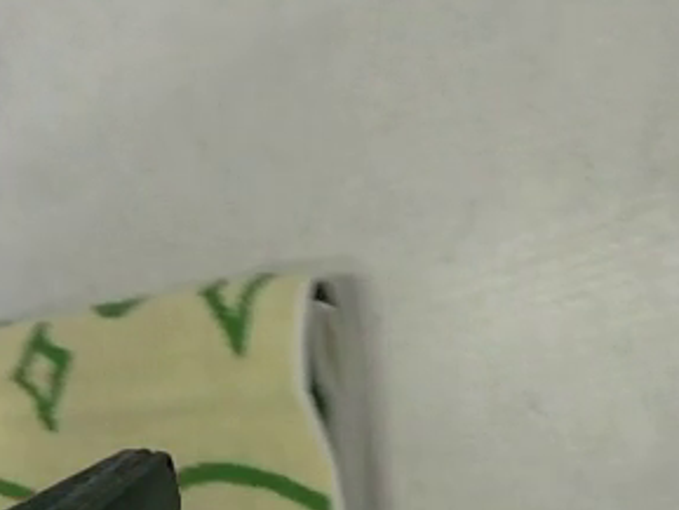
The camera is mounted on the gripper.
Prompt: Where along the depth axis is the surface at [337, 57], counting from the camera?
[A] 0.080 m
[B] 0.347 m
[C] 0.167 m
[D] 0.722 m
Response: [B]

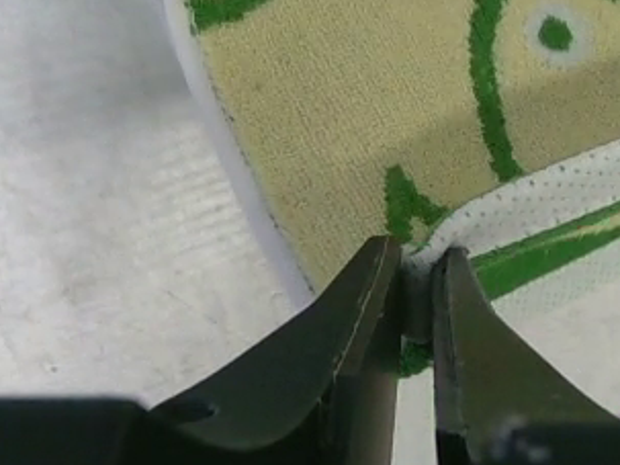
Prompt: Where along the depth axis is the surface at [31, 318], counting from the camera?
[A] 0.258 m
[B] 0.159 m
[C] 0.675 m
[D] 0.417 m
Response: [A]

